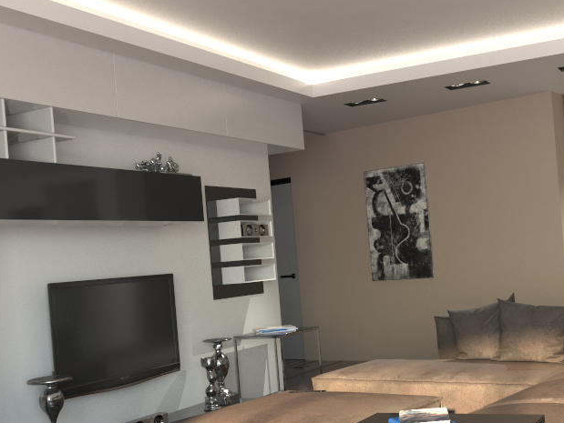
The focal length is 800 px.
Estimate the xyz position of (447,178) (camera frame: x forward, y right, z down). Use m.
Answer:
(7.85, 1.64, -0.33)

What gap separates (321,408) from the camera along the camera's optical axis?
366 centimetres

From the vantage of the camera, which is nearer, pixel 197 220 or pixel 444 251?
pixel 197 220

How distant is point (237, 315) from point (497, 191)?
277 cm

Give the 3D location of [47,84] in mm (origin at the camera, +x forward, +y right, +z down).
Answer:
(4726, -1288, -706)

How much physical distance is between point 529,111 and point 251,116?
2.67 metres

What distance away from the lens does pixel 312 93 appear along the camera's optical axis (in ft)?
22.5

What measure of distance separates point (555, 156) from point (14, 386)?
488cm

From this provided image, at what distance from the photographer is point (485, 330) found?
15.8 feet

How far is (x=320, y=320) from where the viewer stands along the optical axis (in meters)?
8.92

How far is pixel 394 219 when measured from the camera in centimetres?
824

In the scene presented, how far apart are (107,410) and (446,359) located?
2.22 meters

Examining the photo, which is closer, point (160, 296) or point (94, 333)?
point (94, 333)

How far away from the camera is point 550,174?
7.14m

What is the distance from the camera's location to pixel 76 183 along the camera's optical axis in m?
4.81

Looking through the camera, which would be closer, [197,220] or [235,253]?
[197,220]

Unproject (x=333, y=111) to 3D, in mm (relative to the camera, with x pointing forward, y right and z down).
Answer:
(7560, 484, -937)

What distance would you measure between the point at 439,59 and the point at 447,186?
1.80 metres

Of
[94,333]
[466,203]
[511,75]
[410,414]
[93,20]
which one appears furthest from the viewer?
[466,203]

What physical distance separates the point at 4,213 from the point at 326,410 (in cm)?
200

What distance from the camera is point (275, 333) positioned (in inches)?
253

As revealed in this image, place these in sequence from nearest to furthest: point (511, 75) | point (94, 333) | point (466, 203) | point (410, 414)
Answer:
point (410, 414) → point (94, 333) → point (511, 75) → point (466, 203)

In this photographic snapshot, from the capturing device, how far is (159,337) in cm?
564
